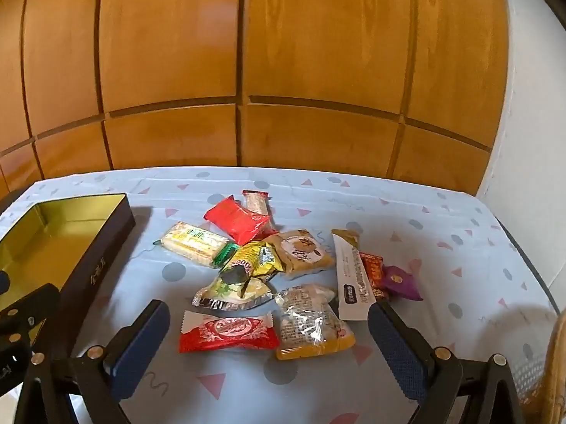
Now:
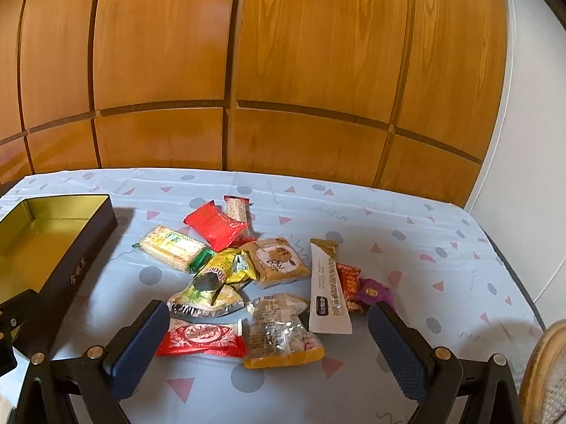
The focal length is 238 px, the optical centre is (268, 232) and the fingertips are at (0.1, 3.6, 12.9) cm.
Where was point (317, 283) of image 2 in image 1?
[343, 272]
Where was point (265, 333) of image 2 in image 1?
[296, 323]
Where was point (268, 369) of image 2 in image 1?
[300, 359]
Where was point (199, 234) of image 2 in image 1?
[221, 229]
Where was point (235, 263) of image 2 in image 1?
[261, 255]
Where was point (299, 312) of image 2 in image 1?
[329, 300]
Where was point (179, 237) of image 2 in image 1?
[201, 232]
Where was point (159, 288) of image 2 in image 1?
[184, 283]
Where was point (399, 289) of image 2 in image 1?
[420, 276]
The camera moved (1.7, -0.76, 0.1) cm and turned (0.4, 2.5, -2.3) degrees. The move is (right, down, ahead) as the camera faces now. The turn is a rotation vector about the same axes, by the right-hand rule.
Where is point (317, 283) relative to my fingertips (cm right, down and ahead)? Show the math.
Same point in image 1: (343, 272)
Lens distortion: too large to triangulate
Depth: about 27.9 cm
Right of the camera: about 6.0 cm
Down from the camera: about 6.2 cm
Offset = (right, down, depth) - fingertips = (6.0, 6.2, 27.9) - (0.1, 3.6, 12.9) = (5.9, 2.6, 15.0) cm
If I closed now, would that point be between the fingertips? no
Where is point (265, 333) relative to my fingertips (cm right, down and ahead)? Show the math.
Same point in image 1: (296, 323)
Lens distortion: too large to triangulate
Depth: about 21.1 cm
Right of the camera: about -0.3 cm
Down from the camera: about 9.6 cm
Offset = (right, down, depth) - fingertips = (-0.3, 9.6, 21.1) - (0.1, 3.6, 12.9) = (-0.4, 6.0, 8.2) cm
If I closed now, would that point be between the fingertips? no
